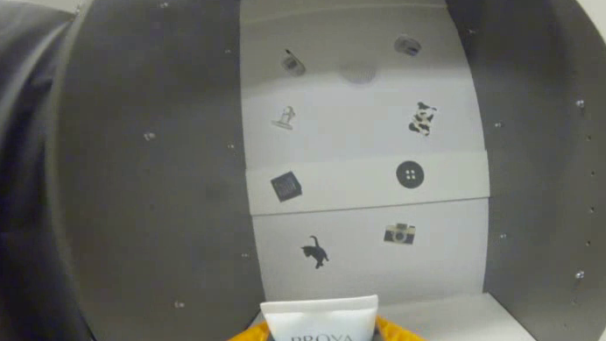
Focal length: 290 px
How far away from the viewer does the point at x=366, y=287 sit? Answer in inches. Maybe 13.7 in.
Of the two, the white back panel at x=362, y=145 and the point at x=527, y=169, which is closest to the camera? I'd say the point at x=527, y=169.
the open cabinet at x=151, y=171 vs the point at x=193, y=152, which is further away Farther: the point at x=193, y=152
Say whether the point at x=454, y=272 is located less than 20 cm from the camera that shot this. No.
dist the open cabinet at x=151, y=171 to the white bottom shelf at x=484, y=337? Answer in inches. Somewhere around 13.9 in.
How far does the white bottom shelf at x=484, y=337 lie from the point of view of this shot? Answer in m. The depth is 0.195 m.
